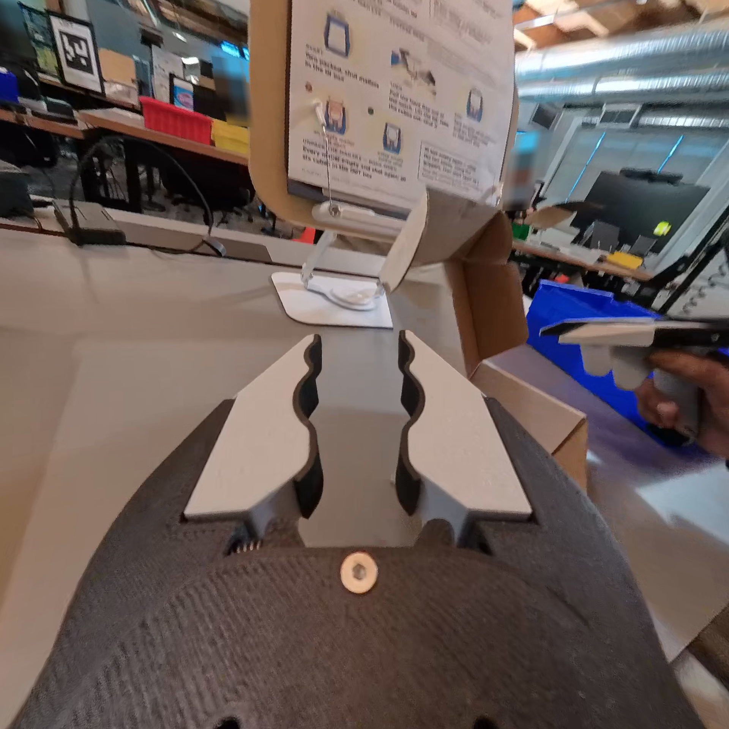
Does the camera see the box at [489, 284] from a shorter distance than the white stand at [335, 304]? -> yes
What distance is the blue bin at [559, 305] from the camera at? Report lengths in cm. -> 48.5 cm
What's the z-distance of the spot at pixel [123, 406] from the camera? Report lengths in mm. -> 219 mm
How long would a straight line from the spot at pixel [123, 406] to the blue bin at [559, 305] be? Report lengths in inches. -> 22.2 in
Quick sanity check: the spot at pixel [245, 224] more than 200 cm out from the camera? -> yes
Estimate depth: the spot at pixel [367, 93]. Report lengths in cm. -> 30.6 cm
